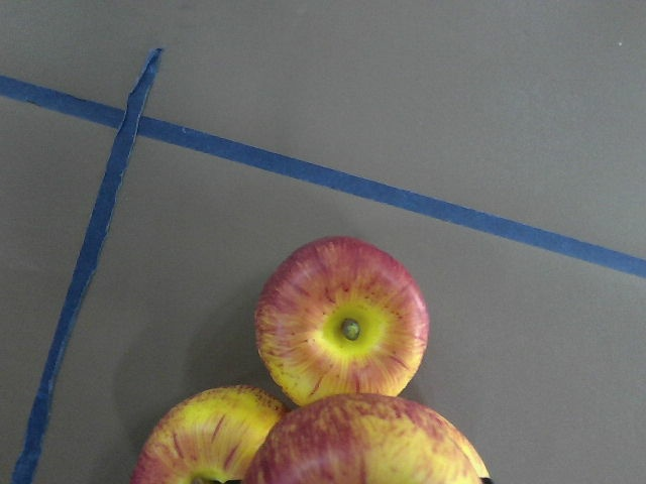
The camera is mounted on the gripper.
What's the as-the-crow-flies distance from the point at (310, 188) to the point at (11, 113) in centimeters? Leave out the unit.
14.9
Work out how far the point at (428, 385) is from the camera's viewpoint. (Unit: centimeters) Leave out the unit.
23.5
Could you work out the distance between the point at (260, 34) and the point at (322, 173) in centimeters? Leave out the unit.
7.8
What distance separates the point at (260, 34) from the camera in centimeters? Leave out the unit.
23.8
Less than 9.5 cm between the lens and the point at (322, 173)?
no
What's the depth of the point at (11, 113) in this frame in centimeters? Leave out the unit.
22.6
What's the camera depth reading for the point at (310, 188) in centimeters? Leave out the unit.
23.6
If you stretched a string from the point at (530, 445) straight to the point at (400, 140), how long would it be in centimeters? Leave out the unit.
16.9
